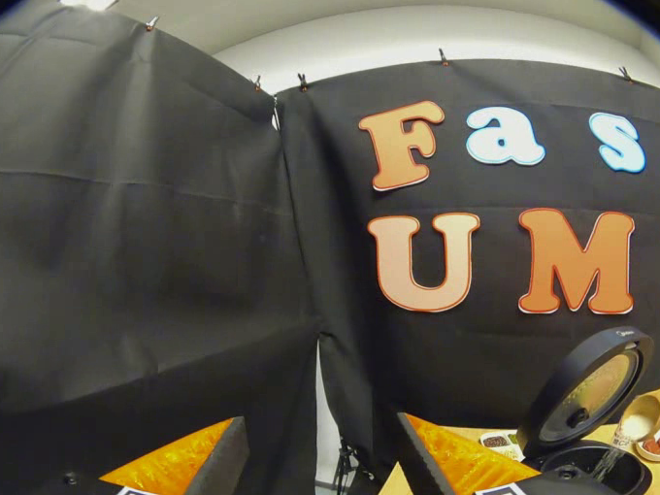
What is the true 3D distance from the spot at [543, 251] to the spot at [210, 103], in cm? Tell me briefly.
The real-world distance between the spot at [543, 251] and the spot at [210, 103] is approximately 101.2 centimetres.
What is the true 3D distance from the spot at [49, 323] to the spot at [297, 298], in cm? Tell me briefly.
The real-world distance between the spot at [49, 323] and the spot at [297, 298] is approximately 68.7 centimetres.
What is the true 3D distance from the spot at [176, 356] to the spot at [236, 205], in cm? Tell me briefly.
The real-world distance between the spot at [176, 356] and the spot at [236, 205] is approximately 44.2 centimetres.
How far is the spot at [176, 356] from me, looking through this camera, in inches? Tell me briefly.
The range from the camera to the spot at [176, 356] is 18.4 inches.
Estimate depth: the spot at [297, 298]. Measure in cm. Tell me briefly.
Measured from the camera, the spot at [297, 298] is 90.2 centimetres away.
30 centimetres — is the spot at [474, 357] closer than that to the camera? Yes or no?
no
